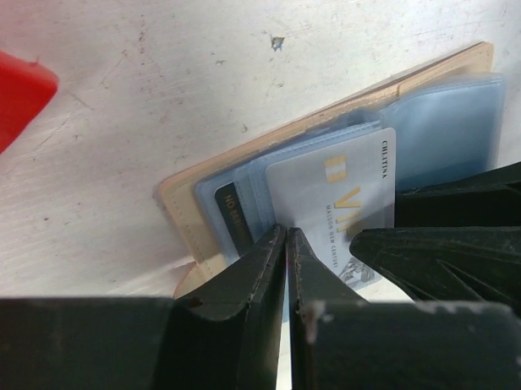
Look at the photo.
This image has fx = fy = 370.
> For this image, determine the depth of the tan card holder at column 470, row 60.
16.7 cm
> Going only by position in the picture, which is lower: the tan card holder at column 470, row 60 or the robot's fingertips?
The robot's fingertips
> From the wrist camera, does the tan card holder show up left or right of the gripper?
Right
